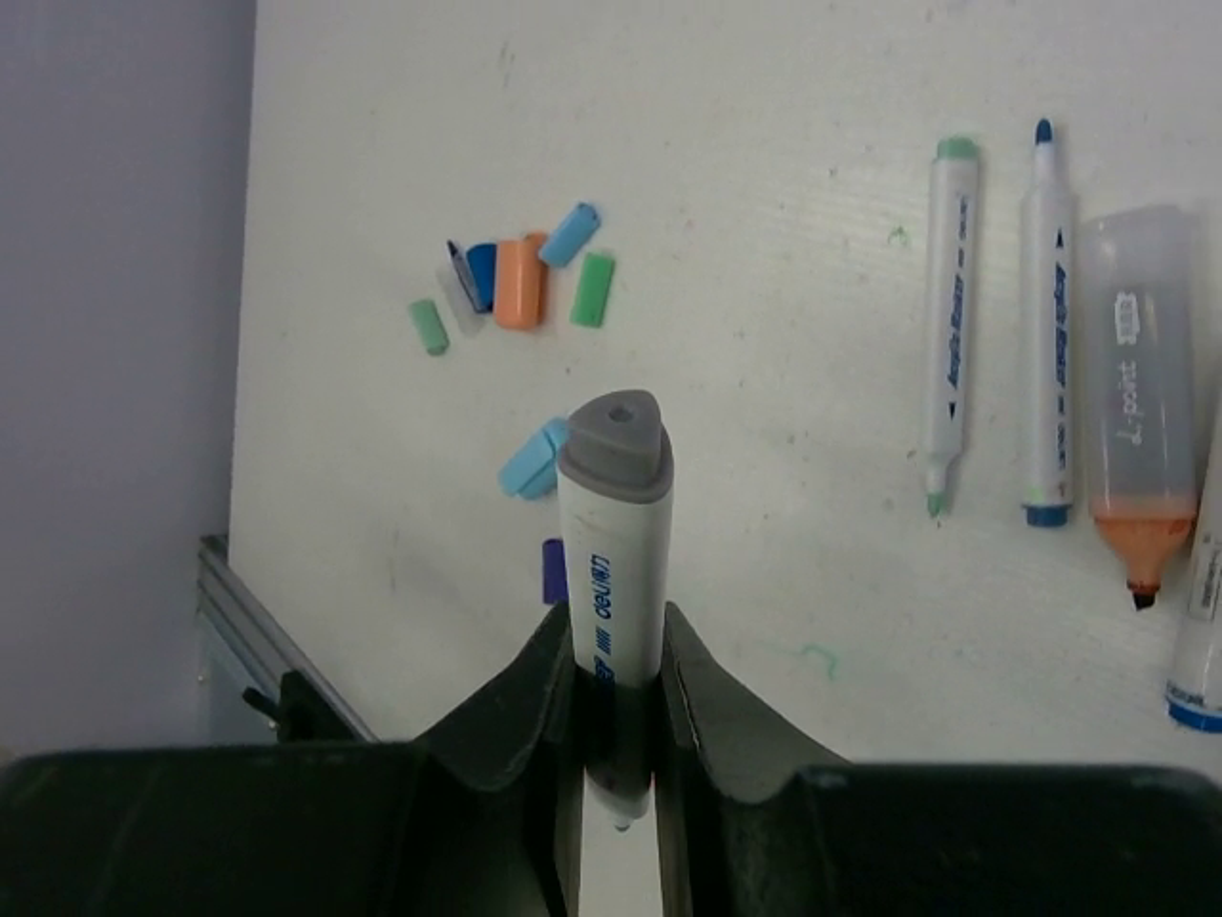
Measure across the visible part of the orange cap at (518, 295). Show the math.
Real size ≈ 3.9 cm
Edges: (516, 329), (522, 240)
Size in pixels = √((522 - 516)² + (329 - 240)²) = 89 px
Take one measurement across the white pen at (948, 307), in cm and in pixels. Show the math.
Real size ≈ 11.1 cm
Edges: (939, 513), (956, 137)
Size in pixels = √((956 - 939)² + (513 - 137)²) = 376 px
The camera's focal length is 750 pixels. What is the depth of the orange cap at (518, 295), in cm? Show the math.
Distance from the camera = focal length · real size / size in pixels = 750 · 3.9 / 89 = 32.9 cm
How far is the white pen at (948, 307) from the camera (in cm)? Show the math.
Distance from the camera = focal length · real size / size in pixels = 750 · 11.1 / 376 = 22.1 cm
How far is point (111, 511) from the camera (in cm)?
62.0
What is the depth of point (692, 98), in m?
0.285
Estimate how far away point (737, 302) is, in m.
0.279
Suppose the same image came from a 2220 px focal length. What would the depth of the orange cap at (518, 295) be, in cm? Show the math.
Distance from the camera = focal length · real size / size in pixels = 2220 · 3.9 / 89 = 97.3 cm
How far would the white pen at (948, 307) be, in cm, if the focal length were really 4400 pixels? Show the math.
Distance from the camera = focal length · real size / size in pixels = 4400 · 11.1 / 376 = 129.9 cm
